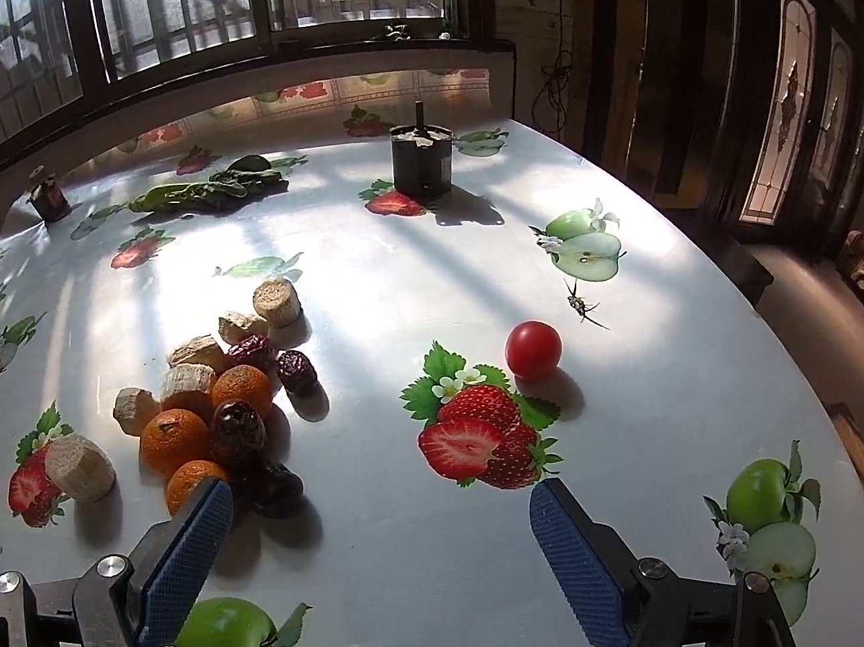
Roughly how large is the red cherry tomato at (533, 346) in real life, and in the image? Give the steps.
Actual size ~ 3.1 cm
Endpoints: (533, 320), (533, 382)
Size in the image = 382 - 320 = 62 px
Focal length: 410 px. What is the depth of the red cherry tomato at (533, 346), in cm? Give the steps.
Depth = focal length * actual size / size in the image = 410 * 3.1 / 62 = 20.5 cm
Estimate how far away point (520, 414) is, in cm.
19.5
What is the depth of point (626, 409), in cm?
18.9
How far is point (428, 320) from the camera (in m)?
0.246
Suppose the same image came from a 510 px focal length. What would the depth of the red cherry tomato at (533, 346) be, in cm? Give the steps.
Depth = focal length * actual size / size in the image = 510 * 3.1 / 62 = 25.5 cm
